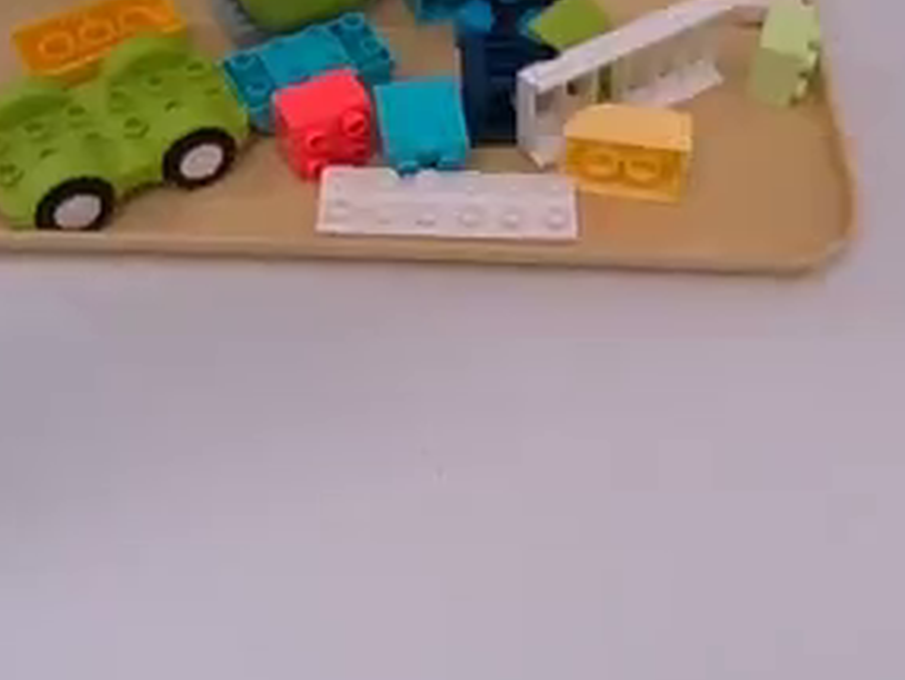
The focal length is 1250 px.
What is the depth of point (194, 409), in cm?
41.8
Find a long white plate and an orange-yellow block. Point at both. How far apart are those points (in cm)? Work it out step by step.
Long white plate: at (444, 207), depth ≈ 46.3 cm
Orange-yellow block: at (631, 150), depth ≈ 47.1 cm
Offset in the image plane ≈ 7.3 cm
Depth offset = 47.1 - 46.3 = 0.8 cm
Distance = √(offset in the image plane² + depth offset²) = √(7.3² + 0.8²) = 7.3 cm
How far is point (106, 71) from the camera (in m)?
0.472
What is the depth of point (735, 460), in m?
0.422
